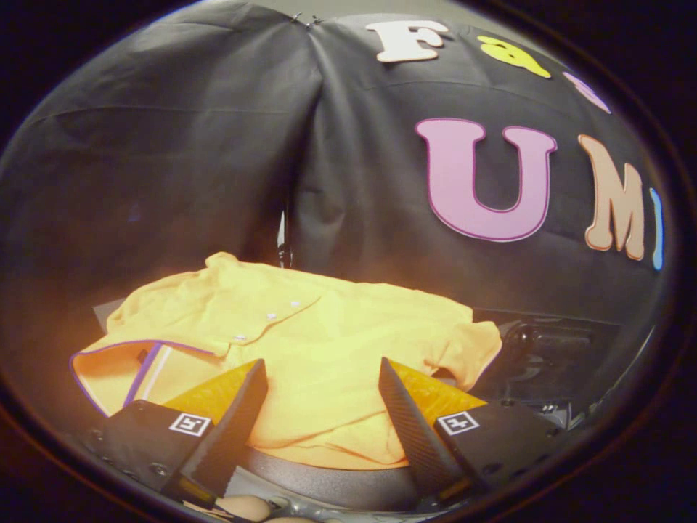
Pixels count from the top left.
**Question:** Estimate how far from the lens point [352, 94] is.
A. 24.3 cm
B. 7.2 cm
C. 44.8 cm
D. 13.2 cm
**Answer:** C

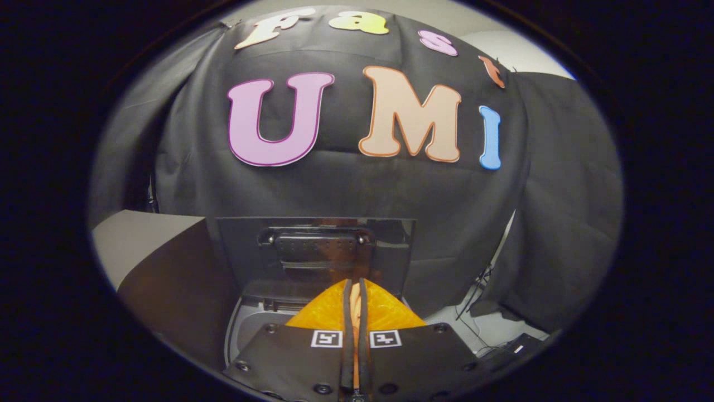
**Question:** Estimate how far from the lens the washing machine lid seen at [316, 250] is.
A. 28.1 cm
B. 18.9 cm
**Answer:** A

